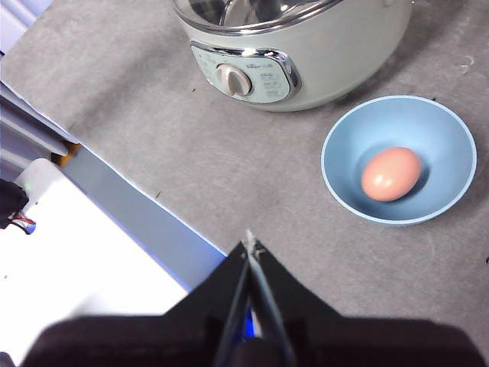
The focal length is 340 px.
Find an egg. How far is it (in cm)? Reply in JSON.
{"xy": [390, 173], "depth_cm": 30.6}
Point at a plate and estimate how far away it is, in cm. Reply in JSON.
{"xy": [344, 179], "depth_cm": 33.3}
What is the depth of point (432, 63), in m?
0.377
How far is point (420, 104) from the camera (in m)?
0.307
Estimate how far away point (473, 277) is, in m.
0.288
